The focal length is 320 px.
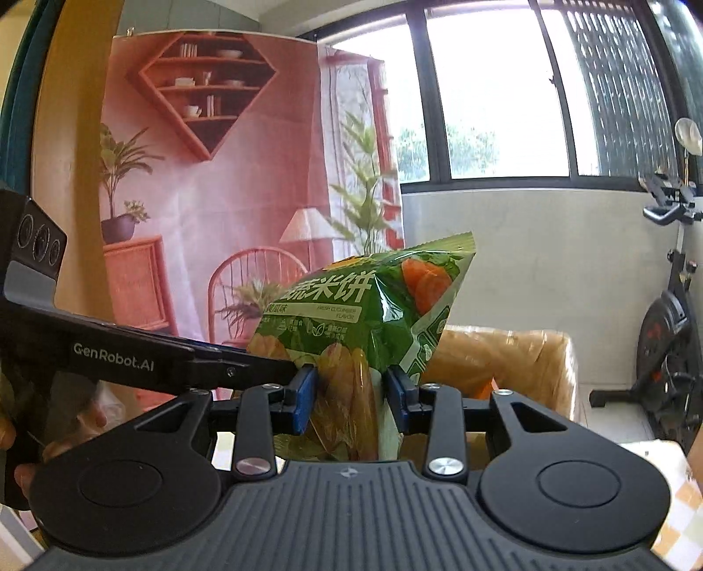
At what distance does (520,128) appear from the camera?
4.808ft

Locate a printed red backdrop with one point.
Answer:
[211,198]

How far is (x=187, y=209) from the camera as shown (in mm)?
1034

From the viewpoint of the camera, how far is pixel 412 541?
3.8 cm

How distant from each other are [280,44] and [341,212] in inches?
32.46

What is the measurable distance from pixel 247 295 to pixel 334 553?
1.23m

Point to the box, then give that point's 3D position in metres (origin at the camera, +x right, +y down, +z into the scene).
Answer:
(519, 360), at (0.212, 0.086, 0.363)

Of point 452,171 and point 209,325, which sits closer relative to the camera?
point 209,325

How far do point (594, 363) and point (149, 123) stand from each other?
2320 mm

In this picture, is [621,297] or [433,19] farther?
[433,19]

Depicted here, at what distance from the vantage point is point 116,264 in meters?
0.91

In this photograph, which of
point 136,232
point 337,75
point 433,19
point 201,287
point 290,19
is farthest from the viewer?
point 290,19

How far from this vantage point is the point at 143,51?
2.632 ft

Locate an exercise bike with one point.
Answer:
(668, 334)

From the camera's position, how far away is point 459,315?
168.1 centimetres

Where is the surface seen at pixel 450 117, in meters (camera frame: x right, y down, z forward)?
(0.578, -0.990, 1.620)

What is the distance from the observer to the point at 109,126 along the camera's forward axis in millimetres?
813

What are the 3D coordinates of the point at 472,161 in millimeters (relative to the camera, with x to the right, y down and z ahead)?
(685, -719, 1627)

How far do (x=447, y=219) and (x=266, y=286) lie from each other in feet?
3.19

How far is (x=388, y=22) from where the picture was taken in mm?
1628
